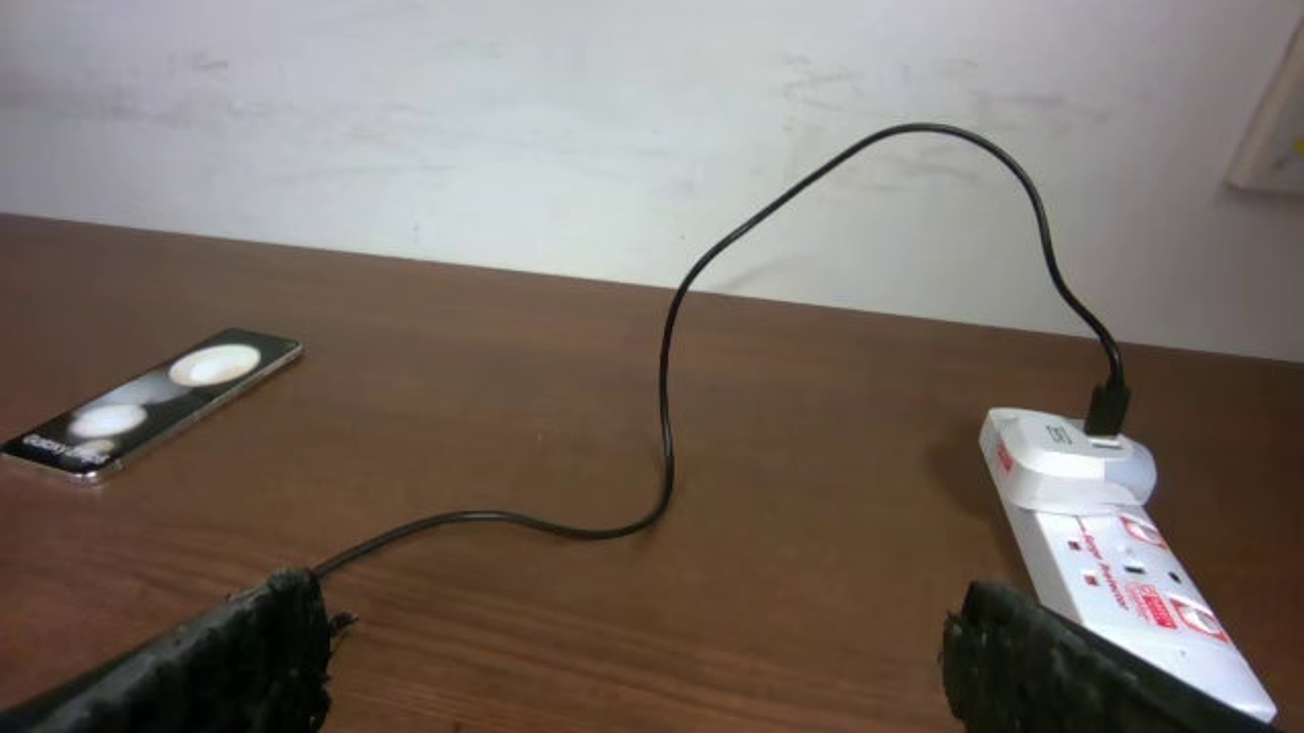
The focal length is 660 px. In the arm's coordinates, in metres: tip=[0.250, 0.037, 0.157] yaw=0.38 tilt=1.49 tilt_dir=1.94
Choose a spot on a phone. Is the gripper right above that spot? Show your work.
Phone: at (84, 444)
Where the gripper would land: below the image
Error right in the image ≈ -0.320 m
Error up in the image ≈ 0.241 m
Image right, in the arm's axes = (cos(yaw), sin(yaw)) = (cos(0.38), sin(0.38)) = (0.929, 0.371)
Image up, in the arm's axes = (-sin(yaw), cos(yaw)) = (-0.371, 0.929)
Move = error right · image right + error up · image up = -0.320 · (0.929, 0.371) + 0.241 · (-0.371, 0.929) = (-0.387, 0.105) m
New position = tip + move = (0.250, 0.037) + (-0.387, 0.105) = (-0.137, 0.142) m
Length of the move = √((-0.387)² + 0.105²) = 0.401 m
Lined up (within 0.02 m)? 0.401 ≥ 0.02, so no
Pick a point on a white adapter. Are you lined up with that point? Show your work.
White adapter: at (1074, 479)
Where the gripper would land: below the image
Error right in the image ≈ 0.215 m
Error up in the image ≈ 0.190 m
Image right, in the arm's axes = (cos(yaw), sin(yaw)) = (cos(0.38), sin(0.38)) = (0.929, 0.371)
Image up, in the arm's axes = (-sin(yaw), cos(yaw)) = (-0.371, 0.929)
Move = error right · image right + error up · image up = 0.215 · (0.929, 0.371) + 0.190 · (-0.371, 0.929) = (0.129, 0.256) m
New position = tip + move = (0.250, 0.037) + (0.129, 0.256) = (0.379, 0.293) m
Length of the move = √(0.129² + 0.256²) = 0.287 m
Lined up (within 0.02 m)? 0.287 ≥ 0.02, so no
